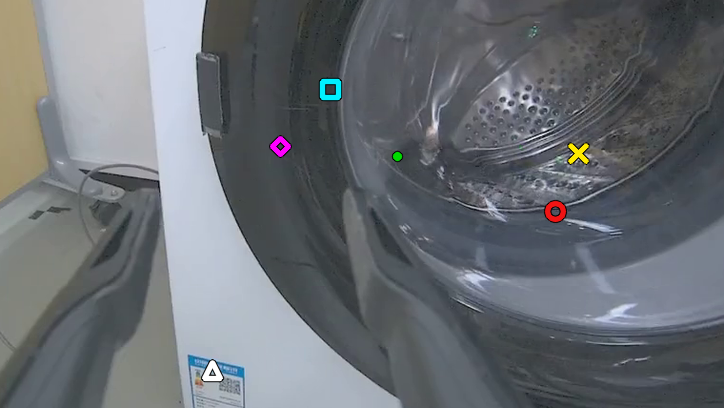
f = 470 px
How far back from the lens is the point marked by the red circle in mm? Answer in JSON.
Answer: {"result_mm": 432}
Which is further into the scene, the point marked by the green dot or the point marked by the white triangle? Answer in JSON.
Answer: {"result": "point marked by the white triangle"}
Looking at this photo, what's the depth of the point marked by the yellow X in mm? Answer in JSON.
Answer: {"result_mm": 413}
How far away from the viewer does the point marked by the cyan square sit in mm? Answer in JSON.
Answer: {"result_mm": 346}
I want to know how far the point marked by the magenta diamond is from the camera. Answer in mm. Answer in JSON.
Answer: {"result_mm": 349}
